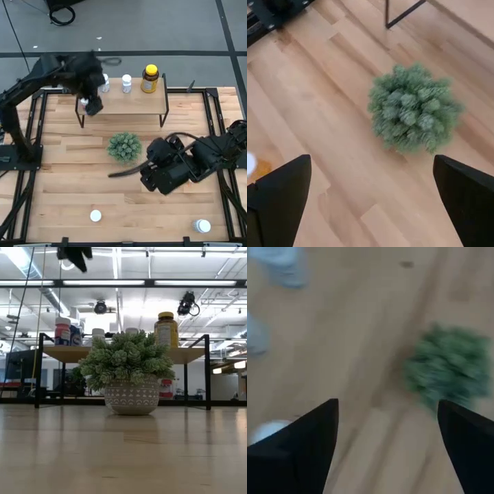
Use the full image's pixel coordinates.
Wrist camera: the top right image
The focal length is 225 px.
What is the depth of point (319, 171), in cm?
44.2
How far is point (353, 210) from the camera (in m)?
0.409
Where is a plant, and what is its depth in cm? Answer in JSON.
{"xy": [414, 108], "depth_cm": 33.3}
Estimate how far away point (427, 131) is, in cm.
32.4
